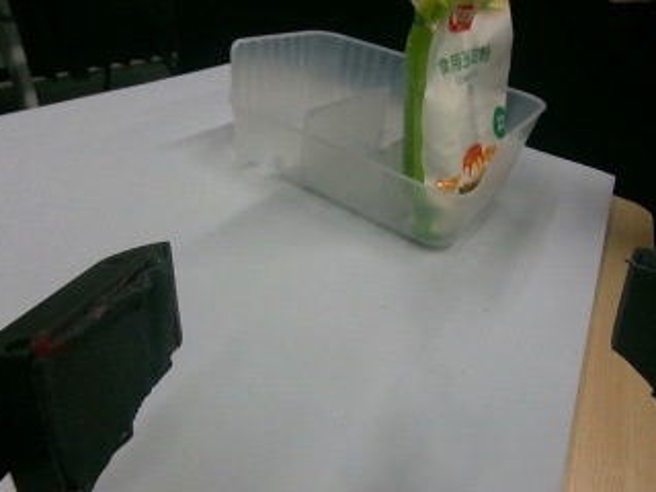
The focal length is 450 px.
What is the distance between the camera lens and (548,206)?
402mm

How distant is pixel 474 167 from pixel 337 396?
196mm

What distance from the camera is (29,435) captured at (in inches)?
2.21

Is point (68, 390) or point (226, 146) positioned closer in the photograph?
point (68, 390)

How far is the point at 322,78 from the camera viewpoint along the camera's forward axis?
44.2 cm

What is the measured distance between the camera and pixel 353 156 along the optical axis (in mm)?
311

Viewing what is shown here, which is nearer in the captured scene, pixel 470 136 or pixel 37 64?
pixel 470 136

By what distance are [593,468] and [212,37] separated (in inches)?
60.43

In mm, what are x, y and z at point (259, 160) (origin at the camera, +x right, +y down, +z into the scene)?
(-57, -71, 374)

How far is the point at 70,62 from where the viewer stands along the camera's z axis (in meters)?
2.12

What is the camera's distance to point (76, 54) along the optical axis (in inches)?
83.47

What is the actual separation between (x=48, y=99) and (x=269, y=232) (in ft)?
6.80

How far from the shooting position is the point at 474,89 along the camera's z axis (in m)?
0.31

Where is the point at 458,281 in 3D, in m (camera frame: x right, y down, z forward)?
(0.088, 0.024, 0.295)

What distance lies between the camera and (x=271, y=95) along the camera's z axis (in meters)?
0.41

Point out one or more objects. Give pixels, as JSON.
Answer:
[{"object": "clear plastic tray", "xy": [331, 113]}]

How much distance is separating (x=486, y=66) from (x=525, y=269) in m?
0.15
